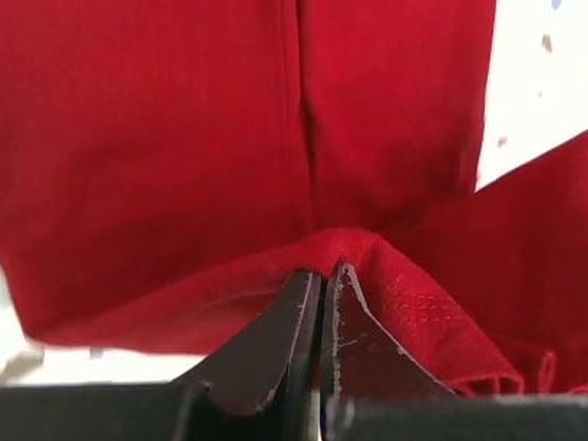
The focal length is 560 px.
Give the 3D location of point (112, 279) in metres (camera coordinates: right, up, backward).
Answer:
(-0.068, -0.022, -0.222)

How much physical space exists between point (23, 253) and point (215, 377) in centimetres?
14.8

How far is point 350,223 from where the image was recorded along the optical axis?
273 millimetres

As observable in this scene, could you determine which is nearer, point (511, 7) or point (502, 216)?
point (502, 216)

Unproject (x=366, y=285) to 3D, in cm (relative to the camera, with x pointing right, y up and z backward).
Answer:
(2.1, -1.8, -15.7)

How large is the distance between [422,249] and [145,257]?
110mm

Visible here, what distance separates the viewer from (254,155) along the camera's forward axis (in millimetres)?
235

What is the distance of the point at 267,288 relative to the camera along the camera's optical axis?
0.158m

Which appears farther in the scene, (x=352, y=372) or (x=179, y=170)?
(x=179, y=170)

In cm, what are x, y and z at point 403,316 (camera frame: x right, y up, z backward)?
(2.9, -2.5, -14.8)

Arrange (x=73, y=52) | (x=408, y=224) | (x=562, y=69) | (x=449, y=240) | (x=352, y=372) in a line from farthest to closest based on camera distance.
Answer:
(x=562, y=69), (x=408, y=224), (x=449, y=240), (x=73, y=52), (x=352, y=372)

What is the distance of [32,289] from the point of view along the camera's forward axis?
20.7cm

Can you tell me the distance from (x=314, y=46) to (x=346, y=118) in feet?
0.121

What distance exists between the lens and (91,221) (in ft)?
0.693

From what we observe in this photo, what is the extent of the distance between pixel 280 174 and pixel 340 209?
1.54 inches

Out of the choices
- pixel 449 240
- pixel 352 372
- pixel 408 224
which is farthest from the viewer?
pixel 408 224

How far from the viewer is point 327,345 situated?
0.091m

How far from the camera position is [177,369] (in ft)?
0.831

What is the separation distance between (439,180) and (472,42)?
7.5 cm

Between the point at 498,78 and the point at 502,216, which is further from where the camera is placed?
the point at 498,78

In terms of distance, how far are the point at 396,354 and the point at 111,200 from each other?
0.503 ft

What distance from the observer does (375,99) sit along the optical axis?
260 mm

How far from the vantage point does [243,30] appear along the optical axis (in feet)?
0.700
